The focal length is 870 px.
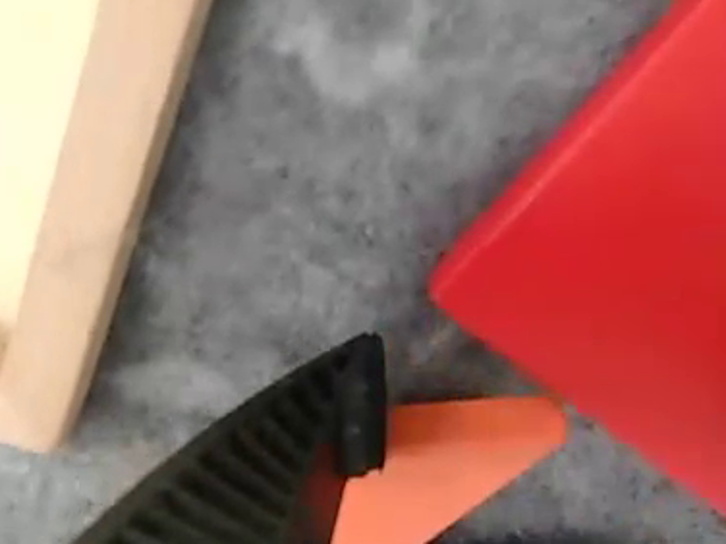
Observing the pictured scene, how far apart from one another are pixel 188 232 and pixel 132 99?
0.022m

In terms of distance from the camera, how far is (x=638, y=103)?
94 mm

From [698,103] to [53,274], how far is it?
0.263ft

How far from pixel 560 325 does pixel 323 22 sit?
0.047 meters

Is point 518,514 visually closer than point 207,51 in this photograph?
No

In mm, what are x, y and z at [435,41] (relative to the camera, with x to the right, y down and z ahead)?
(9, -27, 102)

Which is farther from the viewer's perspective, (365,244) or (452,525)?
(452,525)

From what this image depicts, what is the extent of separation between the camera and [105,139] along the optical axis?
0.104 metres

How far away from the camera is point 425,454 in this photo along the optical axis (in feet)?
0.403

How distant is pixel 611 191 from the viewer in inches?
3.93

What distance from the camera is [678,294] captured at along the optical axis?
10.5cm

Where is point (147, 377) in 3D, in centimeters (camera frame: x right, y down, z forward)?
(-3.0, 1.5, 12.8)

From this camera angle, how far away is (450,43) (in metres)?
0.102

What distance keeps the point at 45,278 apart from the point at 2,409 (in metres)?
0.021

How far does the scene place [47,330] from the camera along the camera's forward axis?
4.57 inches

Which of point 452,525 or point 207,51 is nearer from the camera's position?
point 207,51

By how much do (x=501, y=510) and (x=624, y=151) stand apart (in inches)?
2.51

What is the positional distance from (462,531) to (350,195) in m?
0.059

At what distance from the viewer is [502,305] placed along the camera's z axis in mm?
108

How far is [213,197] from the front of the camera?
11.5 centimetres

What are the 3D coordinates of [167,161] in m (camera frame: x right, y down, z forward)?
(-0.025, -0.014, 0.113)
